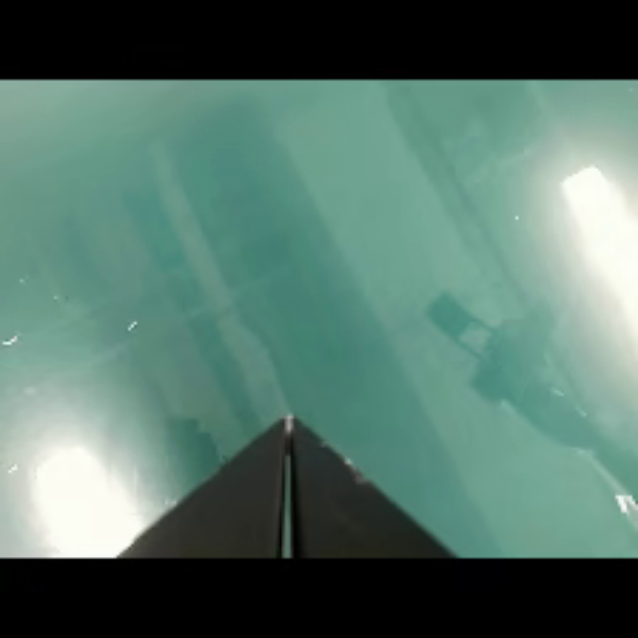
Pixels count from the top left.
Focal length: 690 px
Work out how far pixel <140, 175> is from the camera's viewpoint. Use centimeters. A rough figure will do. 47
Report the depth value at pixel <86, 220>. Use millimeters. 459
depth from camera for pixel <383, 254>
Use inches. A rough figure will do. 19
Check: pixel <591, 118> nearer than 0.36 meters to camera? No
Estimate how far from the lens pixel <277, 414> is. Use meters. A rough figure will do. 0.45
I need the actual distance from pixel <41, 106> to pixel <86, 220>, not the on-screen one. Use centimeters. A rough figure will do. 9
